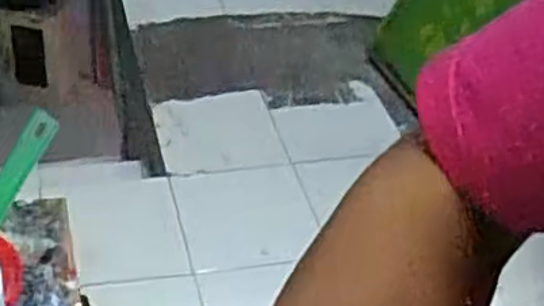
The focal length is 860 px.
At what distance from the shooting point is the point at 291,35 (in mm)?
2658

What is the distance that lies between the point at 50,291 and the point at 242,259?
1140mm

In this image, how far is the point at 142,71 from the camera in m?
2.547

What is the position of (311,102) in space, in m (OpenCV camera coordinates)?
(0.102, -0.133, 2.264)

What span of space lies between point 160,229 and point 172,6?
2.957 feet

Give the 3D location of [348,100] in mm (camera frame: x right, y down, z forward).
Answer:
(191, -133, 2226)

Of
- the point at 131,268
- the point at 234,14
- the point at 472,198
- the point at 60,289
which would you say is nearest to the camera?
the point at 472,198

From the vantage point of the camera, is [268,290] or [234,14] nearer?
[268,290]

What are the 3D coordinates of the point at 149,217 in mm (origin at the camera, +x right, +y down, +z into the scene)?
(-272, 144, 1906)

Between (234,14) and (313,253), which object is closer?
(313,253)

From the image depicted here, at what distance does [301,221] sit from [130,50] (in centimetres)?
77.5

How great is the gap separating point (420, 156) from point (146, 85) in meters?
2.229

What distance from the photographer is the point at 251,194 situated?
2.031m

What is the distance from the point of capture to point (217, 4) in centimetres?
268.5

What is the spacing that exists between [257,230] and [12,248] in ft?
4.029

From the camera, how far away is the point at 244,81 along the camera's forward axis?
8.769 ft

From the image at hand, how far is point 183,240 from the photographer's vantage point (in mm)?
1856

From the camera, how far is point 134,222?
1.879 meters

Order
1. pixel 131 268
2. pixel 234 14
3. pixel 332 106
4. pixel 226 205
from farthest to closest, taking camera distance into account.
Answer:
pixel 234 14 → pixel 332 106 → pixel 226 205 → pixel 131 268

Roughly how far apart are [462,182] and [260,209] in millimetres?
1627

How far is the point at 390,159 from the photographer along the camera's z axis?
0.410 metres

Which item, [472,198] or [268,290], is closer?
[472,198]

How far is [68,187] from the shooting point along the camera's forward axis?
209.5cm
